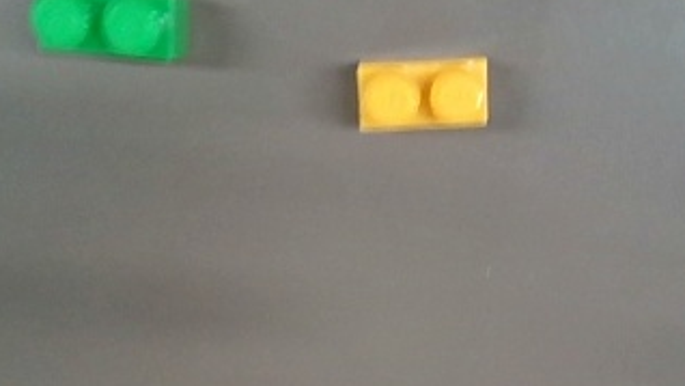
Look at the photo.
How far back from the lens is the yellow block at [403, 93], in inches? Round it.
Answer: Approximately 16 inches.
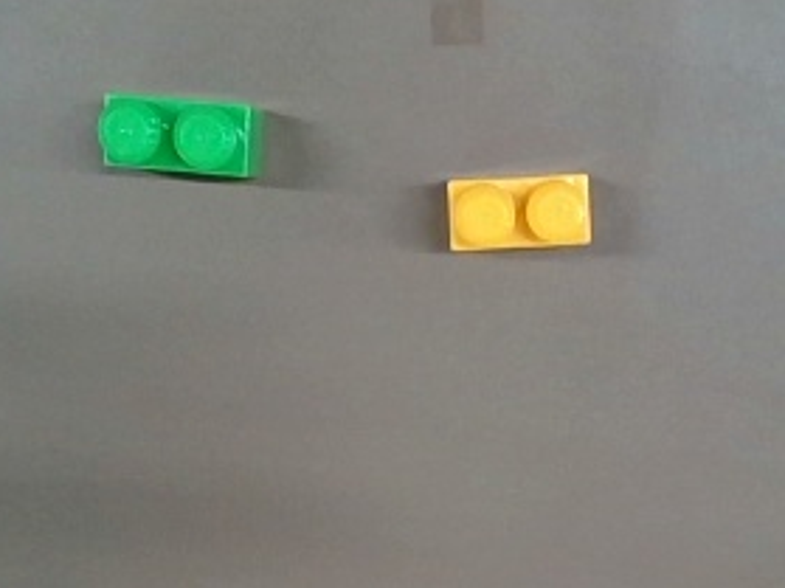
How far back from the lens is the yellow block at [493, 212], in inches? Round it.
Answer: Approximately 19 inches.
